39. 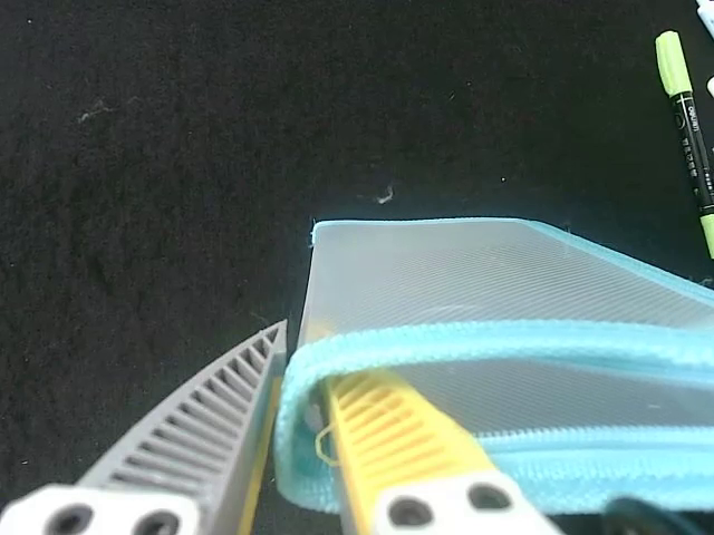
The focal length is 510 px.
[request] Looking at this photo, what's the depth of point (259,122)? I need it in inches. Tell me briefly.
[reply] The distance from the camera to point (259,122) is 11.8 inches.
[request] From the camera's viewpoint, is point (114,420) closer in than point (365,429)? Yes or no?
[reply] no
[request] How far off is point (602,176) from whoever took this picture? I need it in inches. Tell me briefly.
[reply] Point (602,176) has a depth from the camera of 11.4 inches.
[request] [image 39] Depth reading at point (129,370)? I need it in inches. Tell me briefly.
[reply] Point (129,370) has a depth from the camera of 11.2 inches.
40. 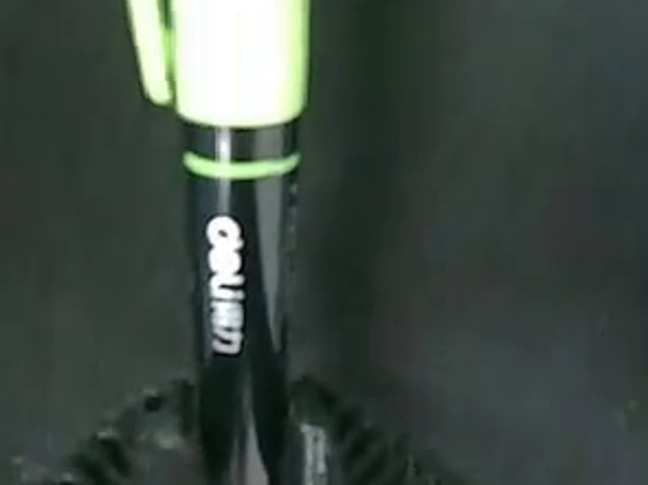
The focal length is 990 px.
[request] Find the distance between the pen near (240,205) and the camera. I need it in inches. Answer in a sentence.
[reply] The pen near (240,205) appears at a camera distance of 4.1 inches.
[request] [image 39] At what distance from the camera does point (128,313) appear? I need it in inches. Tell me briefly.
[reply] In camera coordinates, point (128,313) has a depth of 11.4 inches.
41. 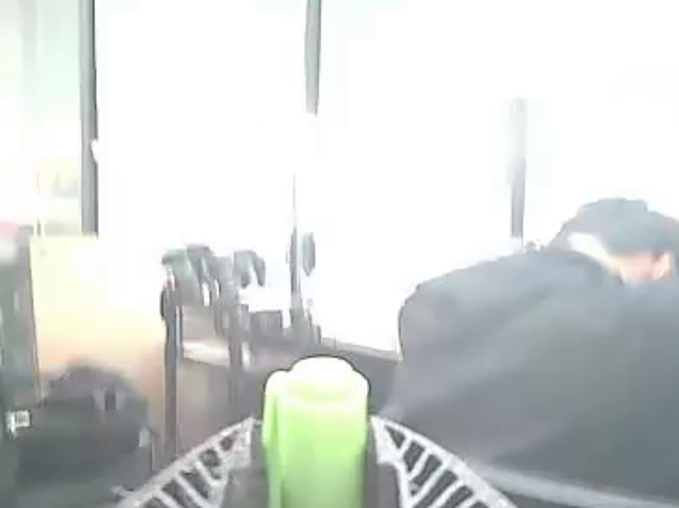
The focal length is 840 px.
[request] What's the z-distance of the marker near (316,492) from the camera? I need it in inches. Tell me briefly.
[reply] The scene depth at the marker near (316,492) is 4.8 inches.
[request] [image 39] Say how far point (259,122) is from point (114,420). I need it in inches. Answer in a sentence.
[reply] Measured point to point, point (259,122) and point (114,420) are 7.4 inches apart.
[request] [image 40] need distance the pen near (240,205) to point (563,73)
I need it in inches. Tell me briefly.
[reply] From the pen near (240,205) to point (563,73) it is 1.9 inches.
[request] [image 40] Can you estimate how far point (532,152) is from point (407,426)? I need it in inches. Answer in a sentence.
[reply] Measured point to point, point (407,426) and point (532,152) are 1.8 inches apart.
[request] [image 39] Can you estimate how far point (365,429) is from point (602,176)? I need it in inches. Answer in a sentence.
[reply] Point (365,429) lies at a distance from point (602,176) of about 10.0 inches.
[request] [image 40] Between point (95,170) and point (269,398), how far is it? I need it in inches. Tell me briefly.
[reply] The distance from point (269,398) to point (95,170) is 1.6 inches.
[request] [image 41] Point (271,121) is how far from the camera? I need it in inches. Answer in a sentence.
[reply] The distance from the camera to point (271,121) comes out to 110.5 inches.
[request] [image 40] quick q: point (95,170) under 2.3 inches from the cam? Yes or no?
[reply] no
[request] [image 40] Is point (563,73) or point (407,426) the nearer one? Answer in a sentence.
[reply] Of point (563,73) and point (407,426), the lower depth value goes to point (563,73).
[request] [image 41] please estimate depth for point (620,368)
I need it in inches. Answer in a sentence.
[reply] Seen from the camera, point (620,368) lies at a depth of 26.8 inches.
